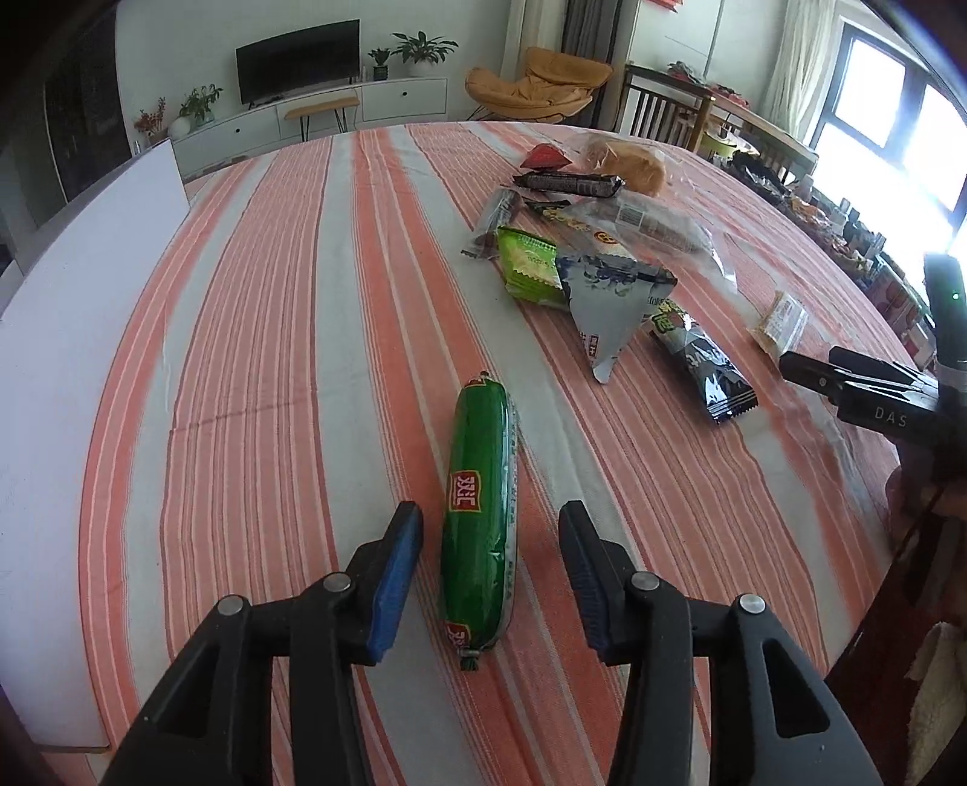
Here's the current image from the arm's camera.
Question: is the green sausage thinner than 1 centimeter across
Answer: no

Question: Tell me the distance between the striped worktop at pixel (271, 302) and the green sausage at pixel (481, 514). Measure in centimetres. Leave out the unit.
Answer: 17.5

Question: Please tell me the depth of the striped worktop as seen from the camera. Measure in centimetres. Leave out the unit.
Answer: 18.5

